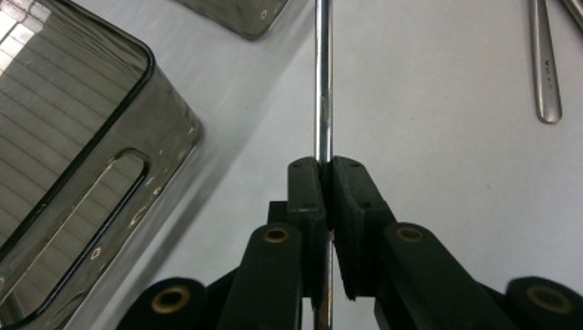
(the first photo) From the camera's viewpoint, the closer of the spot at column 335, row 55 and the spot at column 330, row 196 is the spot at column 330, row 196.
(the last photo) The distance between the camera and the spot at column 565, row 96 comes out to 18.9 cm.
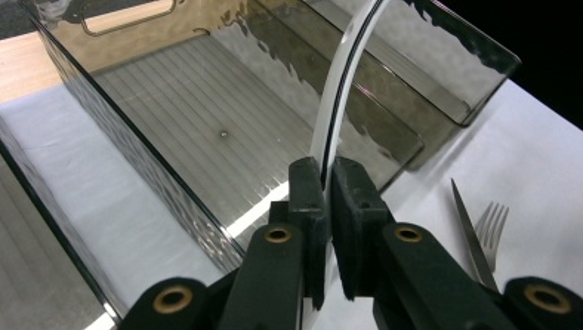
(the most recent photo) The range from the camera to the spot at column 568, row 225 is 32.5 cm.
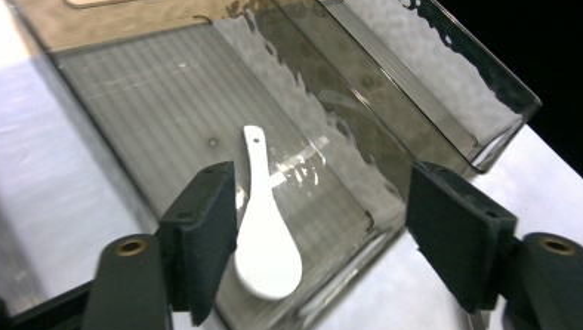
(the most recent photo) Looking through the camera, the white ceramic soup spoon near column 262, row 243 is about 21.0 cm away.
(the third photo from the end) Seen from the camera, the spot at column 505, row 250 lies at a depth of 17.2 cm.
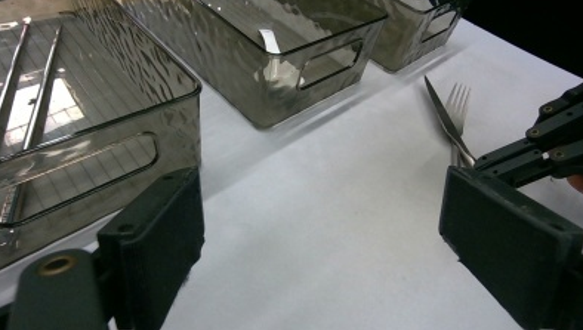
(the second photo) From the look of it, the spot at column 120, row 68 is 29.8 cm from the camera.
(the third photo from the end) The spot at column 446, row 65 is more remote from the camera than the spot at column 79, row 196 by 14.8 cm.
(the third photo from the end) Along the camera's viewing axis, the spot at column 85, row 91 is 22.1 cm out.
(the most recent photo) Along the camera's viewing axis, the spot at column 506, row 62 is 45.7 cm out.
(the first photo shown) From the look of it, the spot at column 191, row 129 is 17.0 cm from the camera.
